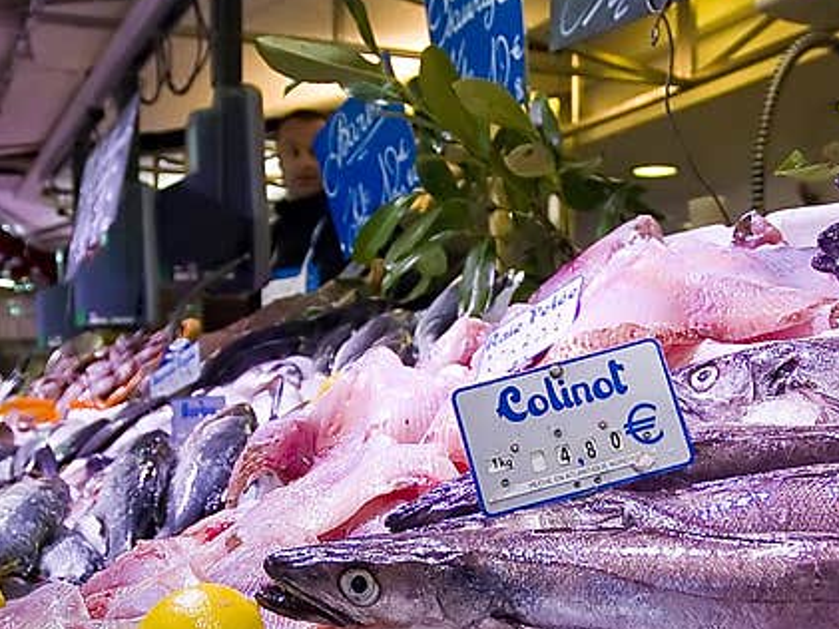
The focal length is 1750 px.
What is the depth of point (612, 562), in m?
0.818
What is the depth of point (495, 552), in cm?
83.8
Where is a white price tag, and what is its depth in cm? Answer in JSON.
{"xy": [572, 426], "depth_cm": 90.4}
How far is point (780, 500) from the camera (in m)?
0.842
